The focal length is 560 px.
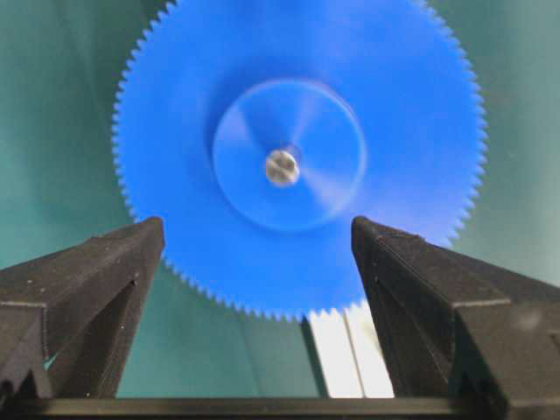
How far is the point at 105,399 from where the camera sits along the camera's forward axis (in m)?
0.09

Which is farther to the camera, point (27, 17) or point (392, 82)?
point (27, 17)

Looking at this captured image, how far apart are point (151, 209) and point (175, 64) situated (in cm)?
6.5

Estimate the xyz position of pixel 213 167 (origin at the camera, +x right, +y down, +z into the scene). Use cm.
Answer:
(-2.3, -1.6, 23.1)

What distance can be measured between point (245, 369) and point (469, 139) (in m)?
0.19

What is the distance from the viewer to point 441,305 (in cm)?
9.8

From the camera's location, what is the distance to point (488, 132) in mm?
268

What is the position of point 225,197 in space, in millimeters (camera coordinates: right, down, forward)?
(-19, -4, 239)

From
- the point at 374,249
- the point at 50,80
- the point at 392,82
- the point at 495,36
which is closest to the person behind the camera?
the point at 374,249

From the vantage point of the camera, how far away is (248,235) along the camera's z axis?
9.62 inches

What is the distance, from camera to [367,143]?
0.733ft

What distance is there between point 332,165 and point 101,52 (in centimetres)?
14.2

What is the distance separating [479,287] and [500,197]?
0.628 feet

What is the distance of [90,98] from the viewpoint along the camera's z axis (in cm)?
29.2

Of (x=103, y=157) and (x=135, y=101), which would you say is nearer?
(x=135, y=101)

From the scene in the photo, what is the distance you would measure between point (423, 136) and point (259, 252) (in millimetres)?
85

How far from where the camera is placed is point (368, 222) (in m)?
0.15

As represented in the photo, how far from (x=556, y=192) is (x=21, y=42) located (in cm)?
28.2

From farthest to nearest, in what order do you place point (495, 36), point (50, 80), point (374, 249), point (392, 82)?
point (50, 80), point (495, 36), point (392, 82), point (374, 249)

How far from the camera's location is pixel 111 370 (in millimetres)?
129

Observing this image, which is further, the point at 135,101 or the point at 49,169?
the point at 49,169

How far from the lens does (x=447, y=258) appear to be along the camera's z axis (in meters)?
0.12

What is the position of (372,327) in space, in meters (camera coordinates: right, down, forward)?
(0.051, 0.061, 0.279)
